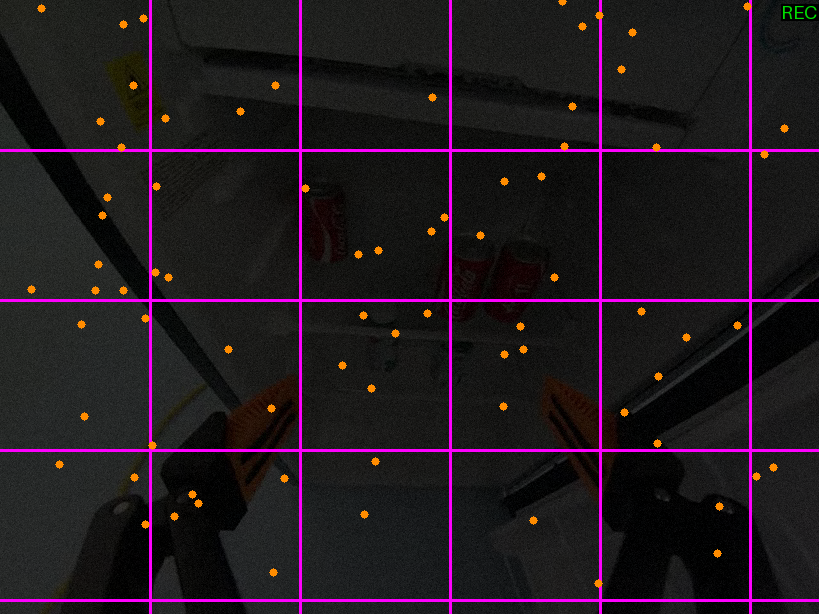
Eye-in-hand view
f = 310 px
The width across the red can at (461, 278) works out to 6 centimetres.
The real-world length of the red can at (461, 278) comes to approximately 11 centimetres.
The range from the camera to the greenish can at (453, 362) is 48 centimetres.
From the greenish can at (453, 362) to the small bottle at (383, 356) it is 12 centimetres.
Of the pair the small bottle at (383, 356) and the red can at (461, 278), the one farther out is the small bottle.
